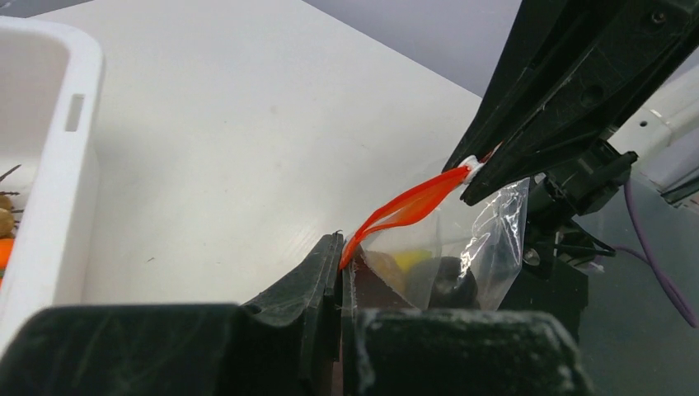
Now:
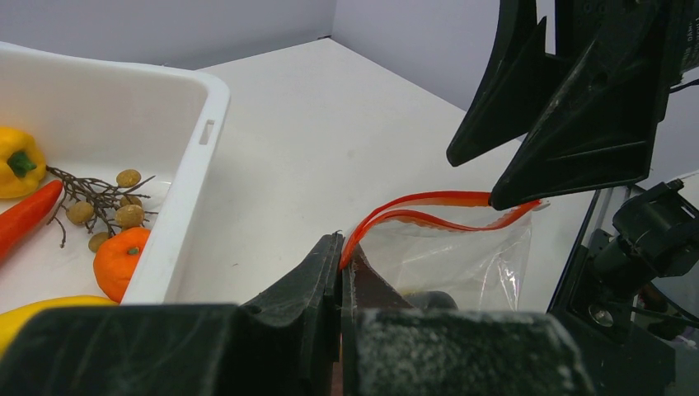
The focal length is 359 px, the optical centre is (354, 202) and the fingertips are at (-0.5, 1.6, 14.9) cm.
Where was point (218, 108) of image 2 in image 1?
[87, 76]
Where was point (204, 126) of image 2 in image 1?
[70, 104]
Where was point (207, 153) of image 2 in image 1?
[79, 142]
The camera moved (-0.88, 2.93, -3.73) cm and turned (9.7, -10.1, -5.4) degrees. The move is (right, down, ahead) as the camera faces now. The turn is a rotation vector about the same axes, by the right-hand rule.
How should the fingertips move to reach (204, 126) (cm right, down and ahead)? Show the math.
In image 1: (70, 104)
Lens distortion: small
With the camera's turn undone = (70, 104) rotated by (-9.7, 10.1, 5.4) degrees = (174, 154)
Disparity in x = 174 − 204 = -30 px
Pixels from centre = 174 − 354 = -180 px
Depth = (focal length × move right − pixels from centre × move ahead) ÷ disparity = (359 × (-0.88) − (-180) × (-3.73)) ÷ (-30) = (-315.92 − 671.4) ÷ (-30) = -987.32 ÷ (-30) = 32.9 cm
Right of the camera = (x − centre x) × depth ÷ focal length = (204 − 354) × 32.9 ÷ 359 = -13.7 cm
Down from the camera = (y − centre y) × depth ÷ focal length = (126 − 202) × 32.9 ÷ 359 = -7.0 cm
From the fingertips = (right, down, depth) − fingertips = (-13.7, -7.0, 32.9) − (-0.5, 1.6, 14.9) = (-13.2, -8.6, 18.0) cm
Would closing now pinch that exact spot? no
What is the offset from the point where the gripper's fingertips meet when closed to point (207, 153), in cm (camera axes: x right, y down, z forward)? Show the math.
In image 1: (79, 142)
Lens distortion: small
With the camera's turn undone = (79, 142) rotated by (-9.7, 10.1, 5.4) degrees = (175, 187)
Disparity in y = 187 − 153 = 34 px
Pixels from centre = 187 − 202 = -15 px
Depth = (focal length × move down − pixels from centre × move ahead) ÷ disparity = (359 × 2.93 − (-15) × (-3.73)) ÷ 34 = (1051.87 − 55.95) ÷ 34 = 995.92 ÷ 34 = 29.3 cm
Right of the camera = (x − centre x) × depth ÷ focal length = (207 − 354) × 29.3 ÷ 359 = -12.0 cm
Down from the camera = (y − centre y) × depth ÷ focal length = (153 − 202) × 29.3 ÷ 359 = -4.0 cm
From the fingertips = (right, down, depth) − fingertips = (-12.0, -4.0, 29.3) − (-0.5, 1.6, 14.9) = (-11.5, -5.6, 14.4) cm
Would closing now pinch that exact spot? no
